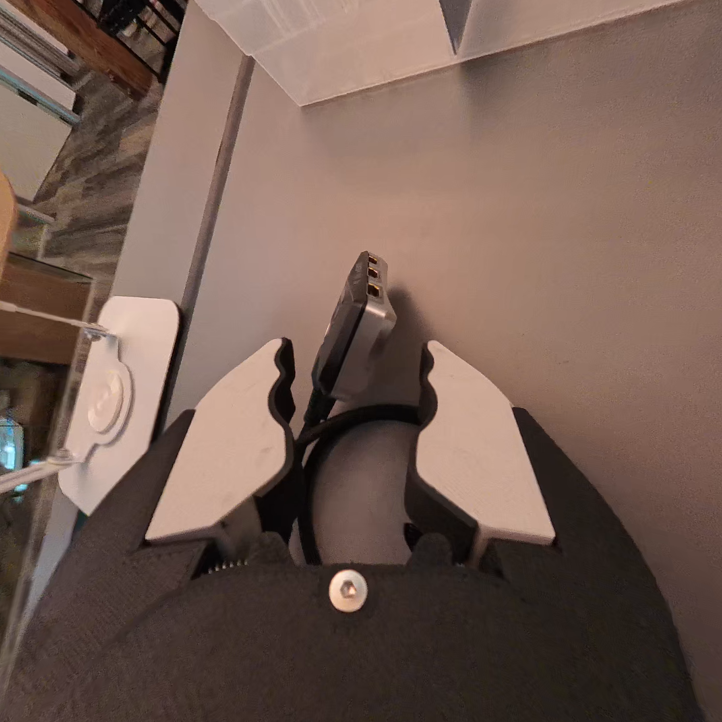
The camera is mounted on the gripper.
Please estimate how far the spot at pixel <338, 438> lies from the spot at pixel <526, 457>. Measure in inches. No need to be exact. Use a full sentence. Measured in 3D, the distance from the spot at pixel <338, 438> to the spot at pixel <526, 457> is 5 inches.
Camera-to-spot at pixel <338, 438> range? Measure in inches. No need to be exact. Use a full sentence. The estimated depth of the spot at pixel <338, 438> from the camera is 8 inches.
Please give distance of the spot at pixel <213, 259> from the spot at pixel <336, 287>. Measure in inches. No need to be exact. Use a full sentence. The straight-line distance between the spot at pixel <213, 259> and the spot at pixel <336, 287> is 6 inches.
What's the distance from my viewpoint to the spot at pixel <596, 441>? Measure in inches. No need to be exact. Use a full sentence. Seen from the camera, the spot at pixel <596, 441> lies at a depth of 5 inches.
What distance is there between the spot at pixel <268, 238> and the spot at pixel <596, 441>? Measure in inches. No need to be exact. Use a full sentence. The real-world distance between the spot at pixel <268, 238> and the spot at pixel <596, 441> is approximately 10 inches.
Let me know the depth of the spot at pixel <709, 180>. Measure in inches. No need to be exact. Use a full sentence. In camera coordinates, the spot at pixel <709, 180> has a depth of 5 inches.
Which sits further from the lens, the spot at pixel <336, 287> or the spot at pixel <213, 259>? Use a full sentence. From the camera's viewpoint, the farther of the spot at pixel <213, 259> and the spot at pixel <336, 287> is the spot at pixel <213, 259>.
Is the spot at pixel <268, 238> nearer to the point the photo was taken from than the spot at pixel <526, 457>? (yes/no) No
